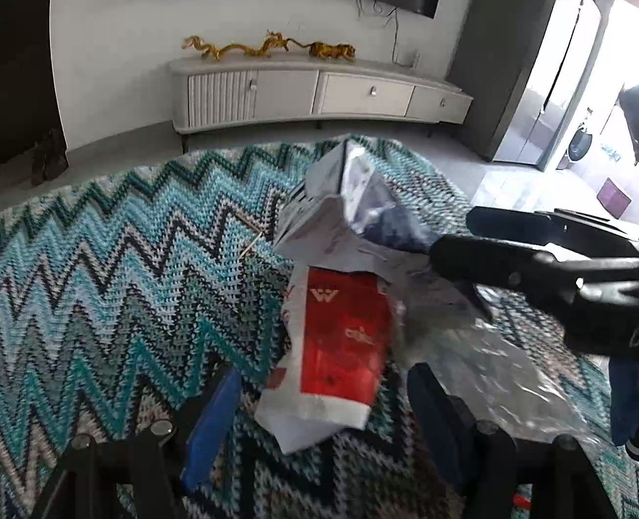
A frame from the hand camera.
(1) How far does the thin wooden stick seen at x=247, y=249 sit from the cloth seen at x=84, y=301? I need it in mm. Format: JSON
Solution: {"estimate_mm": 127}
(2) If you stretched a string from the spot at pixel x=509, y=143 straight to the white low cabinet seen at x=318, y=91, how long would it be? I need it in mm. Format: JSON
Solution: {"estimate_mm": 1383}
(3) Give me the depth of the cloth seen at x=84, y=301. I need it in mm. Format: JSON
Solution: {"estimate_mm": 158}
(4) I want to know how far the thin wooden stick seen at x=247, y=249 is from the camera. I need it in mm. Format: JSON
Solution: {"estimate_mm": 212}
